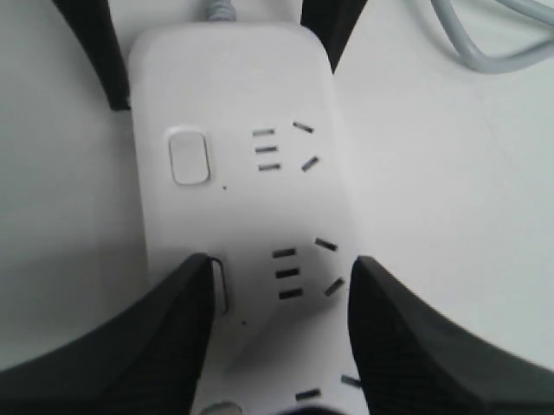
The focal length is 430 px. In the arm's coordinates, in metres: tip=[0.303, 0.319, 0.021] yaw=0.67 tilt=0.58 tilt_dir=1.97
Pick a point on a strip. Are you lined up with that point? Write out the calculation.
Strip: at (235, 86)
Where the gripper would land: (276, 306)
Error right in the picture ≈ -0.015 m
Error up in the picture ≈ 0.070 m
Picture right, in the arm's axes = (cos(yaw), sin(yaw)) = (cos(0.67), sin(0.67)) = (0.784, 0.621)
Picture up, in the arm's axes = (-sin(yaw), cos(yaw)) = (-0.621, 0.784)
Move = error right · picture right + error up · picture up = -0.015 · (0.784, 0.621) + 0.070 · (-0.621, 0.784) = (-0.055, 0.046) m
New position = tip + move = (0.303, 0.319) + (-0.055, 0.046) = (0.248, 0.365) m
Length of the move = √((-0.055)² + 0.046²) = 0.072 m
Lined up (within 0.02 m)? 0.072 ≥ 0.02, so no
